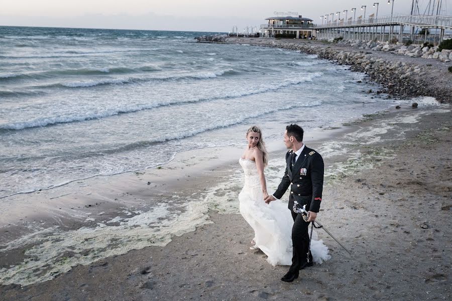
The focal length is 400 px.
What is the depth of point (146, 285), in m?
5.23
